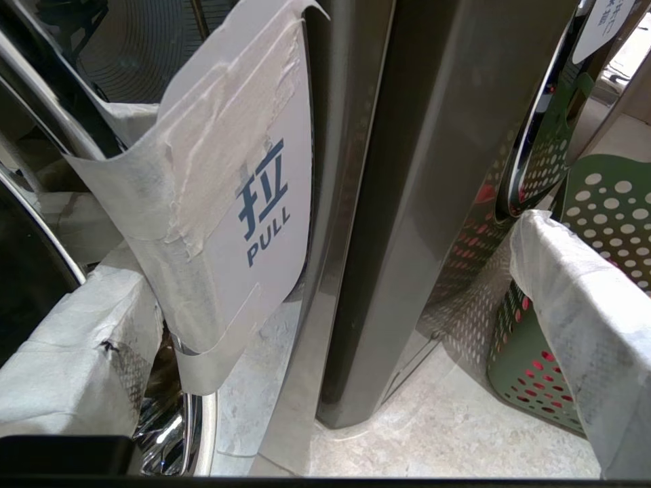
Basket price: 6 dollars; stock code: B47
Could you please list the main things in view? A pull sign, brownish-grey metal panels, a green perforated basket, pale floor
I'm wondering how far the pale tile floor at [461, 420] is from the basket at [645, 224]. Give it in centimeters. 38.8 cm
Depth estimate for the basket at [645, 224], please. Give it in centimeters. 63.5 cm
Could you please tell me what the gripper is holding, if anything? It doesn't appear to be holding anything, as its white-wrapped jaws are apart.
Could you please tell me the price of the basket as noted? 6 dollars
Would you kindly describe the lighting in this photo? The scene is well lit, with bright reflections on the shiny surfaces.
